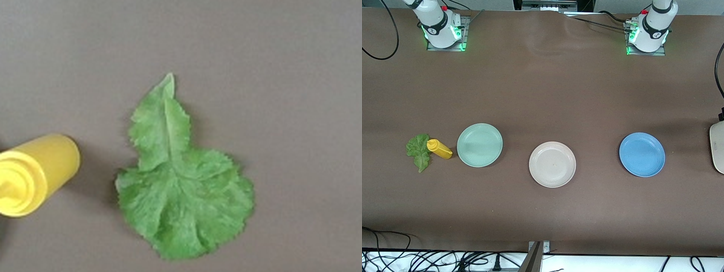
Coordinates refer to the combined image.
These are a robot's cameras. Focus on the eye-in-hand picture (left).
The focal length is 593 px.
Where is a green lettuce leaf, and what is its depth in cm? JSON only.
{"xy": [184, 185], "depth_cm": 55.2}
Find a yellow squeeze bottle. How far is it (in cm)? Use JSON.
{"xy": [29, 176], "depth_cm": 41.0}
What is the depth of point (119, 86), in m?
0.55
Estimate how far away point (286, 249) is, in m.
0.57
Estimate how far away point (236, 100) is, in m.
0.55
